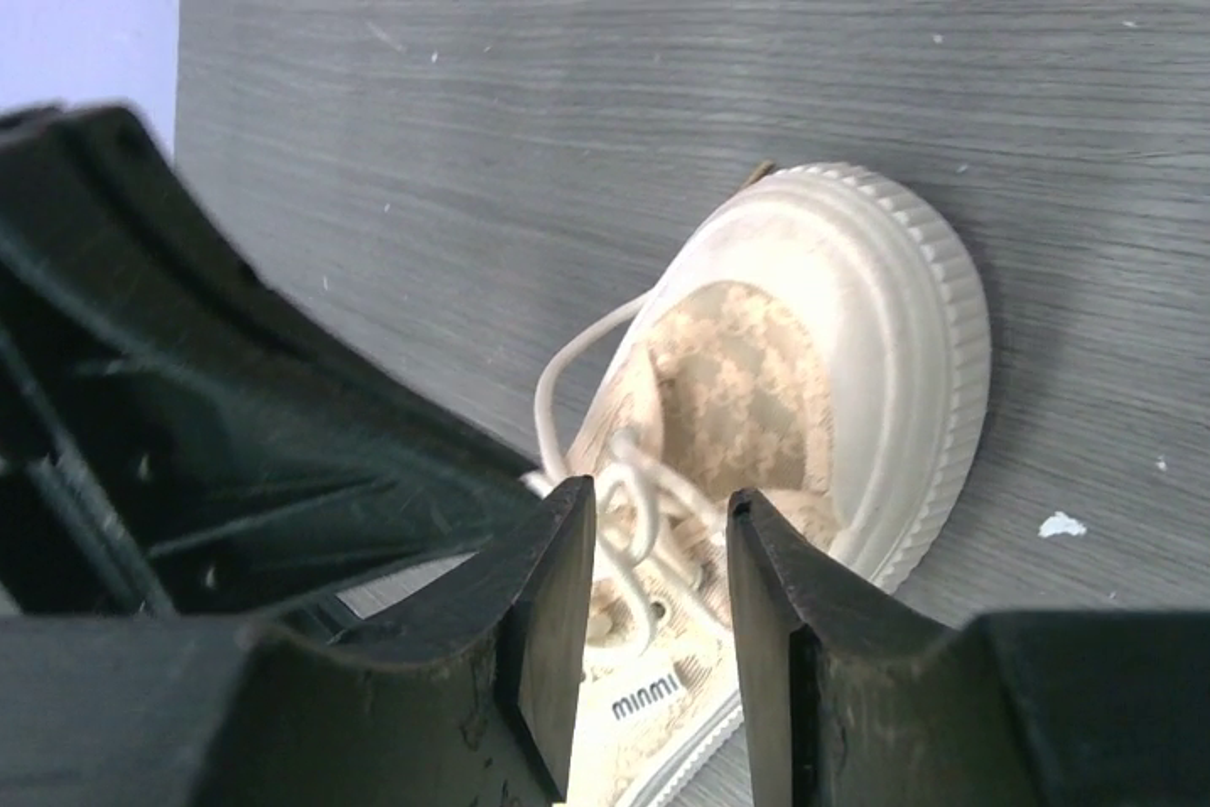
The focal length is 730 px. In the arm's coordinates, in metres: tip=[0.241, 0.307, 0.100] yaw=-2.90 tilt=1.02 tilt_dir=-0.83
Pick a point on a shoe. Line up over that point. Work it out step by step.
Shoe: pixel (799, 379)
Spot straight below the gripper: (788, 478)
Gap right in the image ~ 0.013 m
Gap up in the image ~ 0.026 m
Image right, in the arm's axes = (cos(yaw), sin(yaw)) = (cos(-2.90), sin(-2.90)) = (-0.971, -0.239)
Image up, in the arm's axes = (-sin(yaw), cos(yaw)) = (0.239, -0.971)
Move = gap right * image right + gap up * image up = 0.013 * (-0.971, -0.239) + 0.026 * (0.239, -0.971) = (-0.006, -0.028) m
Goal = tip + move = (0.241, 0.307) + (-0.006, -0.028) = (0.235, 0.279) m
Length of the move = sqrt((-0.006)**2 + (-0.028)**2) = 0.029 m
Lined up before moving (within 0.02 m)? 0.029 >= 0.02, so no
